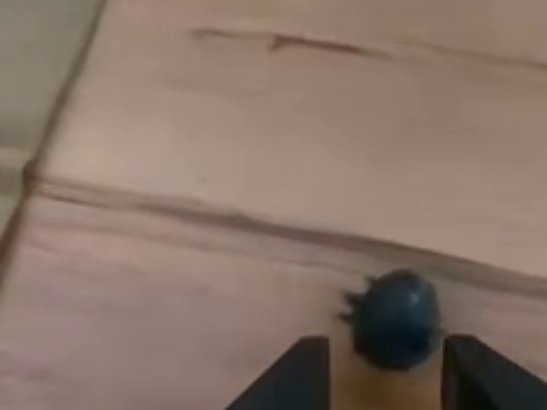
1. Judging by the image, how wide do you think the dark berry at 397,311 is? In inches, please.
0.6
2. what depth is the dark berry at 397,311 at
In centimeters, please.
11.7
